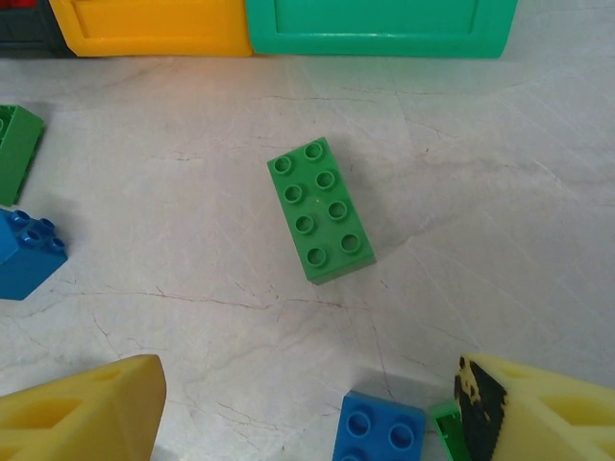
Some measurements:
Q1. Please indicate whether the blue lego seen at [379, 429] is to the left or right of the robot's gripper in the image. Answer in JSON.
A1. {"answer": "right"}

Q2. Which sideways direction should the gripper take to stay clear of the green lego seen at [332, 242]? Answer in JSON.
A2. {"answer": "left"}

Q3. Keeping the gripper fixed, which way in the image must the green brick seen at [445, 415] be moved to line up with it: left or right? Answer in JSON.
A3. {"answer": "left"}

